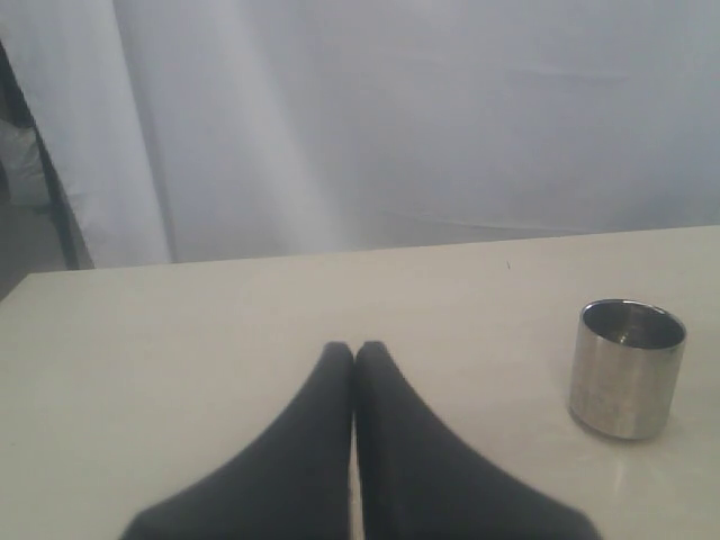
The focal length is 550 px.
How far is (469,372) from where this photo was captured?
526mm

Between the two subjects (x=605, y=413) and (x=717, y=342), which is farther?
(x=717, y=342)

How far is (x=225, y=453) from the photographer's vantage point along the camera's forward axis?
1.454 feet

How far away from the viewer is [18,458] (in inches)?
17.65

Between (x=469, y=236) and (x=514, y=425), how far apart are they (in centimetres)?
54.2

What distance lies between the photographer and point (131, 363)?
22.19 inches

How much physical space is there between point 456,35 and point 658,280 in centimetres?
42.7

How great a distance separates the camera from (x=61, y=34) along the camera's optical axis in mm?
728

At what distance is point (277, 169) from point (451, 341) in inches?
16.22

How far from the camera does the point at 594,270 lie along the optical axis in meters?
0.708

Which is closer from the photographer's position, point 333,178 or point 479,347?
point 479,347

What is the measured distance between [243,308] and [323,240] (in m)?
0.285

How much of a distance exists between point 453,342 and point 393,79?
1.391ft

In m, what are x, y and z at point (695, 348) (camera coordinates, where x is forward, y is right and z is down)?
(0.547, 0.330, 0.101)

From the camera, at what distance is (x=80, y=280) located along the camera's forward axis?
745 mm

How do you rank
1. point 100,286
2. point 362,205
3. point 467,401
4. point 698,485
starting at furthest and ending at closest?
point 362,205
point 100,286
point 467,401
point 698,485

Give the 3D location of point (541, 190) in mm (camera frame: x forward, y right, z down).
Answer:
(926, 306, -91)

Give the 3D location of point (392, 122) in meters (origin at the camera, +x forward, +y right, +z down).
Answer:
(0.843, 0.052, -0.187)

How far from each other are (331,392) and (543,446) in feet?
1.298

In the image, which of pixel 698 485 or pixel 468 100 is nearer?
pixel 698 485

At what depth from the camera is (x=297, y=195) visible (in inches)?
34.35

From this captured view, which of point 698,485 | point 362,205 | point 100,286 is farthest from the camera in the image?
point 362,205

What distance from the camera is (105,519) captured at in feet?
1.283
